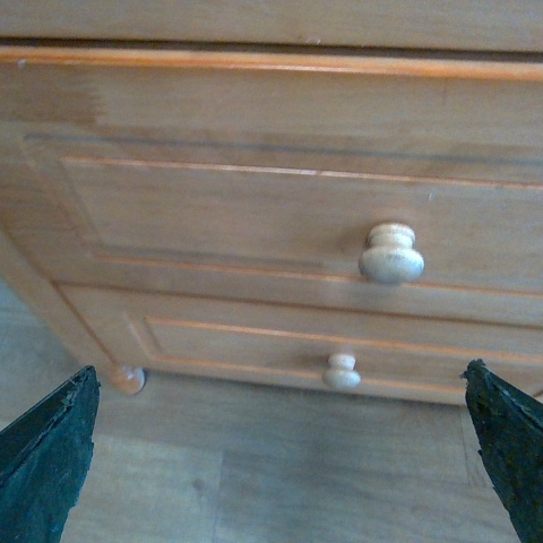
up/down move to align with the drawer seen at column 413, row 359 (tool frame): down: 5.0 inches
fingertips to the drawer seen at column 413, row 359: 8.9 inches
